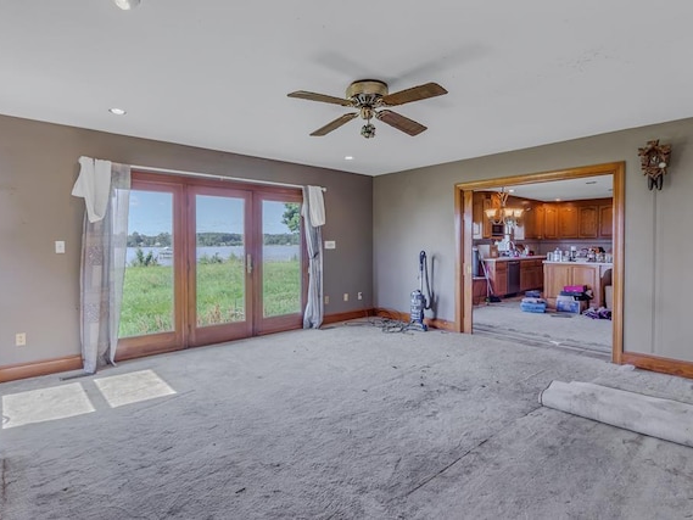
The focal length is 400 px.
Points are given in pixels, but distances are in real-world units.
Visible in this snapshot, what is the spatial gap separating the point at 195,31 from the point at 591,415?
3723mm

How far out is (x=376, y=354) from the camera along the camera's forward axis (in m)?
4.74

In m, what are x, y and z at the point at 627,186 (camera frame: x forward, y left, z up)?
(4.34, -3.02, 0.78)

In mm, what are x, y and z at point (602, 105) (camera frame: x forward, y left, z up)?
(3589, -2270, 1373)

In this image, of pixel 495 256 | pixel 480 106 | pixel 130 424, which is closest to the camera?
pixel 130 424

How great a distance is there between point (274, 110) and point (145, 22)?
1.50 metres

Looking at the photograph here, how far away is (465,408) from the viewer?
3200 mm

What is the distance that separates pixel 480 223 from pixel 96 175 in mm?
7035

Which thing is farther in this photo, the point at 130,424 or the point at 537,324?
the point at 537,324

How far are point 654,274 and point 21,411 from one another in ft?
19.5

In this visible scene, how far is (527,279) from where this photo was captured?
387 inches

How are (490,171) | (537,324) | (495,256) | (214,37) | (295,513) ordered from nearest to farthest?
(295,513) < (214,37) < (490,171) < (537,324) < (495,256)

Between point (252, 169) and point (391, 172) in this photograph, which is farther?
point (391, 172)

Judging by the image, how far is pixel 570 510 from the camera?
77.9 inches

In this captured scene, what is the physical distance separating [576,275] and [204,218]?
23.0 ft

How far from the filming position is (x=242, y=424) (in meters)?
2.94

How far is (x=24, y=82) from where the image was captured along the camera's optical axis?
3.02 metres

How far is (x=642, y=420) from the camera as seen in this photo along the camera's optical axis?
2790 millimetres

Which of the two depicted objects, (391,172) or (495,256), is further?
(495,256)

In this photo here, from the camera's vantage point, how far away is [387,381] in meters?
3.83

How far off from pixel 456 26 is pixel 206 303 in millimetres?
4254

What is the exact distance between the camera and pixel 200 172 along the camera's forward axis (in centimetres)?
505

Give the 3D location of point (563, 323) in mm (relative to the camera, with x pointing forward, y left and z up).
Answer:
(6613, -3549, -1038)
